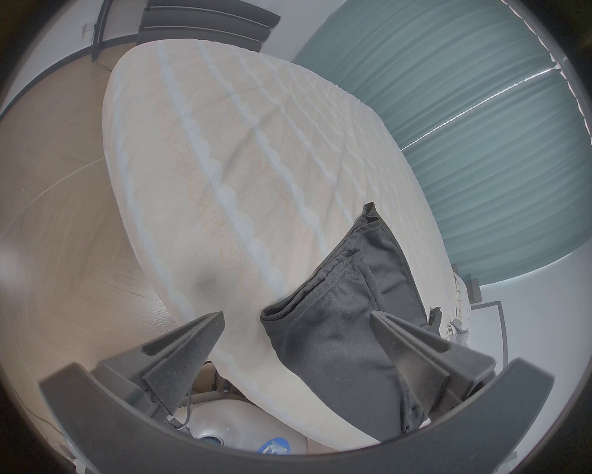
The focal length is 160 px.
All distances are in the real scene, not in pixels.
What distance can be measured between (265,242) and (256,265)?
2.2 centimetres

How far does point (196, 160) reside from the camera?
11.9 cm

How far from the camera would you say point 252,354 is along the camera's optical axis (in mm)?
111

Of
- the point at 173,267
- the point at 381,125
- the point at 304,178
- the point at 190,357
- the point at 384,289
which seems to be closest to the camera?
the point at 190,357

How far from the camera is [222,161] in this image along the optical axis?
0.435 feet

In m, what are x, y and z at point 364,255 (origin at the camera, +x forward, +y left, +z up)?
(0.216, -0.098, -0.026)

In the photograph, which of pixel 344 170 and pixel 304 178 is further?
pixel 344 170

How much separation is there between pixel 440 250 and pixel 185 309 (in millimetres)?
1148

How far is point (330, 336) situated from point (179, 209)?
0.181 metres

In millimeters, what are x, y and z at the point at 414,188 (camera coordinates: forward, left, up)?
(711, -632, 257)

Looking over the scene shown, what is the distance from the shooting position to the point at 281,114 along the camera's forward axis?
8.23 inches

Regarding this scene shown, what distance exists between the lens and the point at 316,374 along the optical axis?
132 mm

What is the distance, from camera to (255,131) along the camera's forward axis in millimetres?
167

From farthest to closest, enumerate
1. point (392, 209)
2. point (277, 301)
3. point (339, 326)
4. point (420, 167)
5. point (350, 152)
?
1. point (420, 167)
2. point (392, 209)
3. point (350, 152)
4. point (339, 326)
5. point (277, 301)

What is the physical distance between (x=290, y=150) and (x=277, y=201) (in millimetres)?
86

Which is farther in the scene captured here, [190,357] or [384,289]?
[384,289]

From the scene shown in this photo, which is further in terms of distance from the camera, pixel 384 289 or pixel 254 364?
pixel 384 289

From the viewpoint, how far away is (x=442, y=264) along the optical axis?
710 millimetres

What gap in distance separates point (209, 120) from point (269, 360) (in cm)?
24.0

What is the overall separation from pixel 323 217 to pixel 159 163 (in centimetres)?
17.6

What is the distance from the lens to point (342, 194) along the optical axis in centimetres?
23.6

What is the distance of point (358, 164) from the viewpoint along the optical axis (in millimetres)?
311

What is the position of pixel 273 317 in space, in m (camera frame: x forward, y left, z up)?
(0.122, 0.018, -0.066)
